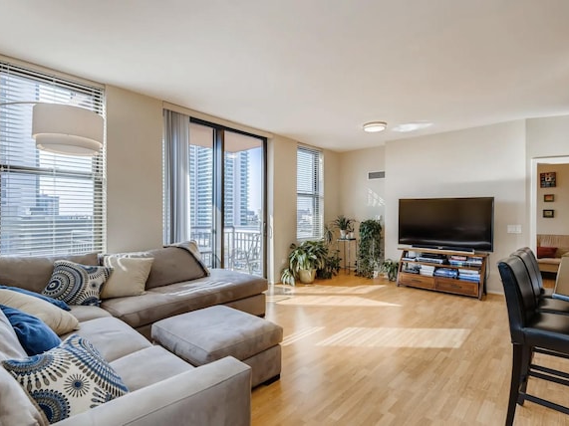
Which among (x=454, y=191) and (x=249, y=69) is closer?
(x=249, y=69)

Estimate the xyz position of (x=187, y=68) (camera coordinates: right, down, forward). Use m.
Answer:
(-0.89, -1.34, 2.91)

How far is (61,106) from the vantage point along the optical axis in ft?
6.73

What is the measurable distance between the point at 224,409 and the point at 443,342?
2.60 m

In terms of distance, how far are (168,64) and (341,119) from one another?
99.2 inches

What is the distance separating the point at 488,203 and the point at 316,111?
9.22 ft

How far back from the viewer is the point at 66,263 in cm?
262

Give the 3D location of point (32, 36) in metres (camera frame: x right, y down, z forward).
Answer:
(-1.92, -1.35, 2.41)

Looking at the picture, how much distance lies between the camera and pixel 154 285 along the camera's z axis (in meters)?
3.16

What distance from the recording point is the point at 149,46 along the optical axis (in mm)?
2524

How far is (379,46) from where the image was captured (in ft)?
8.24

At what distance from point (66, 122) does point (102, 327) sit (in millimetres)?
1368

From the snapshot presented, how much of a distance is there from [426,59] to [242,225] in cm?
340

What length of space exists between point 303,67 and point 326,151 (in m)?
3.77

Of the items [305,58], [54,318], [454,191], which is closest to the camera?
[54,318]

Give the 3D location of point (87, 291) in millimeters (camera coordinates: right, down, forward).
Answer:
(-1588, 629, 2549)

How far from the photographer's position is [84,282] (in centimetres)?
256

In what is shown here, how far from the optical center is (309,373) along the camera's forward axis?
7.91 ft

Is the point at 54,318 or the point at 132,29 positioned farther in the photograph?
the point at 132,29

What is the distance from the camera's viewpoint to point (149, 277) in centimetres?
315

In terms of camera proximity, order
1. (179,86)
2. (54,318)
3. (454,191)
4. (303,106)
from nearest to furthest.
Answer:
(54,318), (179,86), (303,106), (454,191)

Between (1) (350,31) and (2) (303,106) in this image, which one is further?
(2) (303,106)

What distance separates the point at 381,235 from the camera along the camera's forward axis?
6.07m
